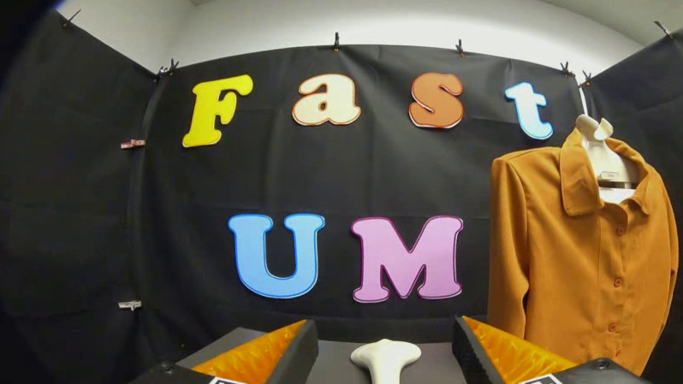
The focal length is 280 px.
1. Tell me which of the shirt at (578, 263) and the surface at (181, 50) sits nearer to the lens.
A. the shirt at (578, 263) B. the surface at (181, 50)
A.
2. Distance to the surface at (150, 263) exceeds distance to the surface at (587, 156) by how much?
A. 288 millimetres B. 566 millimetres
B.
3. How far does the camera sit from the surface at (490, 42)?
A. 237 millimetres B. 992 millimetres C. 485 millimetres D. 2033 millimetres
B.
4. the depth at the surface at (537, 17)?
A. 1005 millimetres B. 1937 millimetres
A.
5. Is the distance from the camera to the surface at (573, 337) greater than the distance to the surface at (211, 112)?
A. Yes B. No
B.
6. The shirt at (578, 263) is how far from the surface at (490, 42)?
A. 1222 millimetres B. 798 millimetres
A.
